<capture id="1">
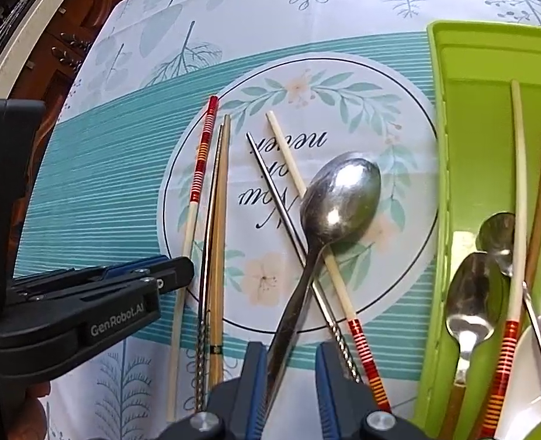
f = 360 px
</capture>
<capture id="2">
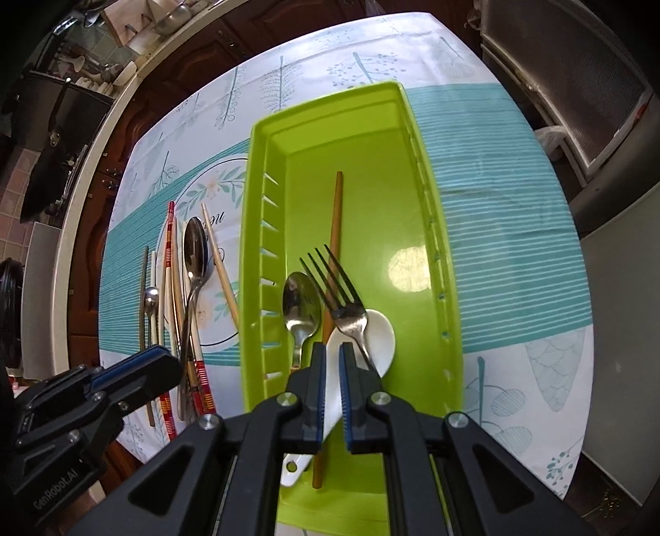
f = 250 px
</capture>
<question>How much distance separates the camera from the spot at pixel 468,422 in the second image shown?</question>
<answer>around 6.4 cm</answer>
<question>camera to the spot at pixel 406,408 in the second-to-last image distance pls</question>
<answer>around 15.3 cm</answer>
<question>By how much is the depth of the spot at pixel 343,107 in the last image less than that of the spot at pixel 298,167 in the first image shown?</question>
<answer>7.0 cm</answer>
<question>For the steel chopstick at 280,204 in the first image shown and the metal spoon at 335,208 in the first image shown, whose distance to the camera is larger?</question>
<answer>the steel chopstick</answer>
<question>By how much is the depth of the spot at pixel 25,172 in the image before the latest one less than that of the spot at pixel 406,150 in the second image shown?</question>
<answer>5.8 cm</answer>
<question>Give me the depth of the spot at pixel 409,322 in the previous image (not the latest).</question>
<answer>around 16.7 cm</answer>
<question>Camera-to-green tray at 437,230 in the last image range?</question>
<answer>around 12.0 cm</answer>
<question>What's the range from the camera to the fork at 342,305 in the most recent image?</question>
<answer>around 16.3 cm</answer>
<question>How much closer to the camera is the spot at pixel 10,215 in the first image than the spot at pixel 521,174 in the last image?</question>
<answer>3.3 cm</answer>
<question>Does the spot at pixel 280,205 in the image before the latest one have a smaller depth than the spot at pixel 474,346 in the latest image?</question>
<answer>nope</answer>
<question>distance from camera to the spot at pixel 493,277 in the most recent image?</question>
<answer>around 13.8 cm</answer>
